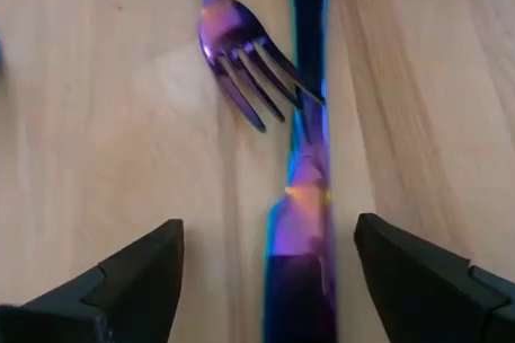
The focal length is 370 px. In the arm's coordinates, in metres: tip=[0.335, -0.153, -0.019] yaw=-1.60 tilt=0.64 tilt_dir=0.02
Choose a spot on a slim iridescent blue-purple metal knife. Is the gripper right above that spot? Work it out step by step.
Slim iridescent blue-purple metal knife: pixel (304, 196)
Where the gripper would land: (276, 241)
Error right in the picture ≈ 0.009 m
Error up in the picture ≈ 0.013 m
Picture right, in the arm's axes = (cos(yaw), sin(yaw)) = (cos(-1.60), sin(-1.60)) = (-0.029, -1.000)
Picture up, in the arm's axes = (-sin(yaw), cos(yaw)) = (1.000, -0.029)
Move = error right × picture right + error up × picture up = 0.009 × (-0.029, -1.000) + 0.013 × (1.000, -0.029) = (0.013, -0.009) m
Goal = tip + move = (0.335, -0.153) + (0.013, -0.009) = (0.348, -0.162) m
Length of the move = √(0.013² + (-0.009)²) = 0.016 m
Lined up (within 0.02 m)? 0.016 < 0.02, so yes
